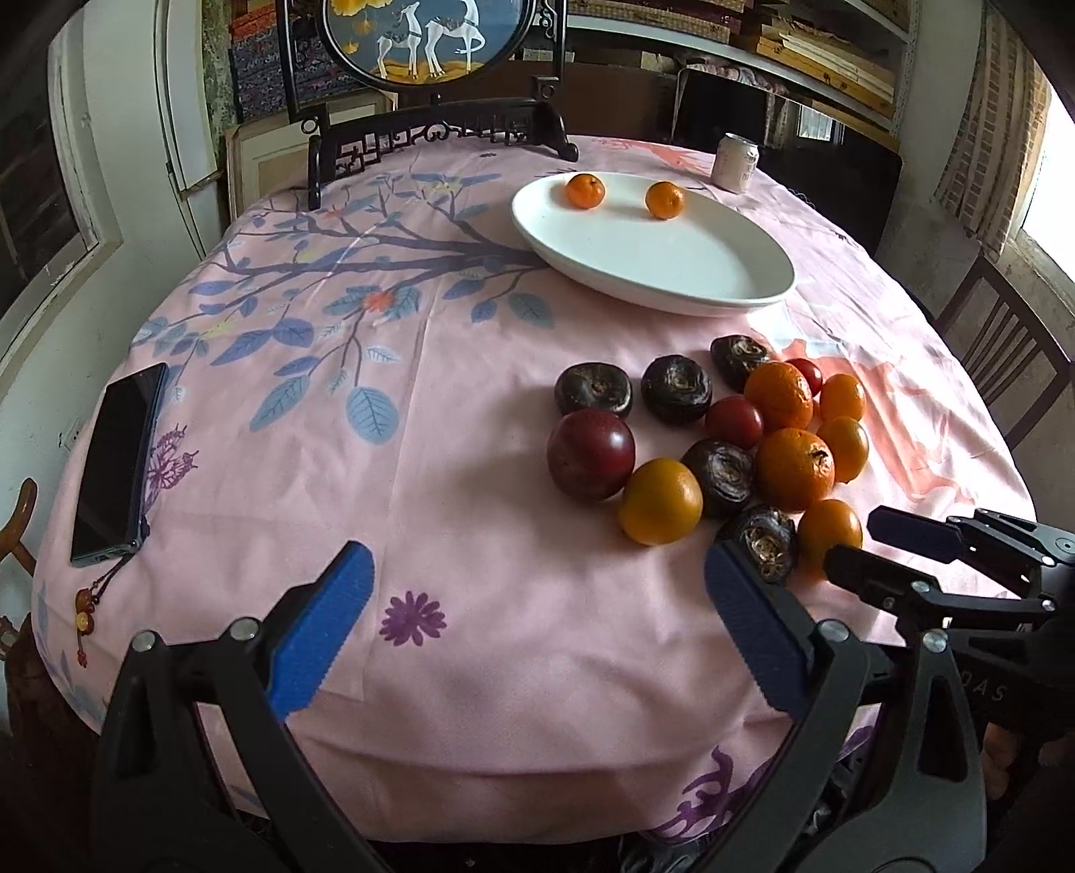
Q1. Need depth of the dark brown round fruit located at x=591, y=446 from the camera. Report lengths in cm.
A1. I'd estimate 16.8 cm.

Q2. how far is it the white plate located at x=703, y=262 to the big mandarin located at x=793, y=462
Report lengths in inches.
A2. Around 9.2 in.

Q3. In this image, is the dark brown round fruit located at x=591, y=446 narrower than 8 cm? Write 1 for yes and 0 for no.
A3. 1

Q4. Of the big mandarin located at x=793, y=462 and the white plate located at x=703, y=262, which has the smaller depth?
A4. That would be the big mandarin.

